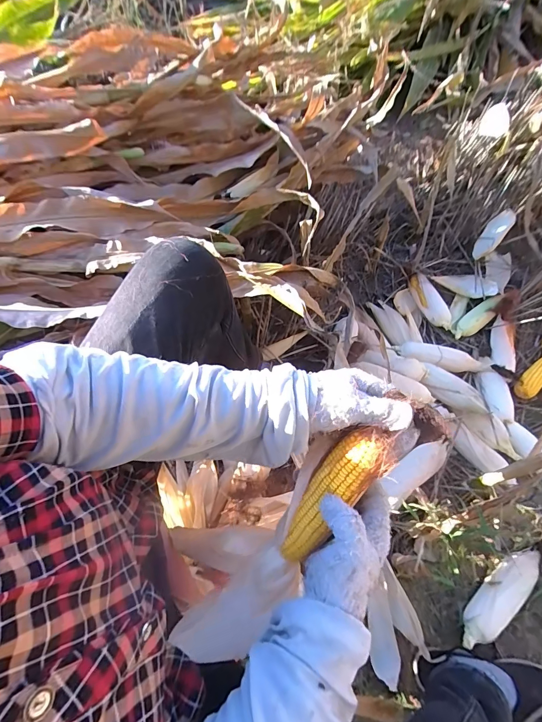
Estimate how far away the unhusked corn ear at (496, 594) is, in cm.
62.9
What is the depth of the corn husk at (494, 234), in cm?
97.6
